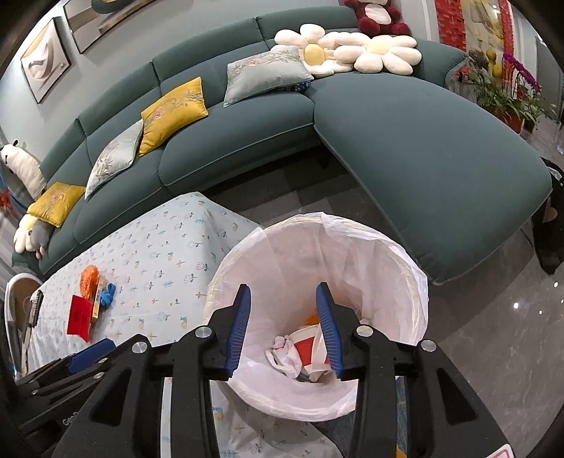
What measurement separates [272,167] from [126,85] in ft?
3.946

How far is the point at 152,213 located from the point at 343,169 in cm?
90.2

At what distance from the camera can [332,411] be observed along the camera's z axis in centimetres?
15.1

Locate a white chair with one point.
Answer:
[16,303]

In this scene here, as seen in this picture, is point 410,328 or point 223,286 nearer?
point 410,328

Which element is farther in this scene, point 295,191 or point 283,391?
point 295,191

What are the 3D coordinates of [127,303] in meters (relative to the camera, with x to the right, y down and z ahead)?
(-0.296, 0.127, 0.323)

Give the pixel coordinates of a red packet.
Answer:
(79, 317)

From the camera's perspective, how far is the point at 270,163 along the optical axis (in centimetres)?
120.6

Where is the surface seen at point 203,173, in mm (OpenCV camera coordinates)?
(-330, -263, 835)

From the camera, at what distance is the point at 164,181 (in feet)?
2.671

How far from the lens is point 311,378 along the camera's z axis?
0.346 meters

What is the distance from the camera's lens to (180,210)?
43.7cm

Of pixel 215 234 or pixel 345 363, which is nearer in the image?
pixel 345 363

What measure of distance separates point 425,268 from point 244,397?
38.6 centimetres

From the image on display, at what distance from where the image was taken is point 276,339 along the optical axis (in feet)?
1.274

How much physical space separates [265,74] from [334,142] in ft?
1.721

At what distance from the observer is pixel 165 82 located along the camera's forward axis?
98.3 centimetres

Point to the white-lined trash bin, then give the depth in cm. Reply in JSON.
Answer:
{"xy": [356, 243], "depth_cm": 27.6}

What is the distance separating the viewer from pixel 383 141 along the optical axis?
48.1cm
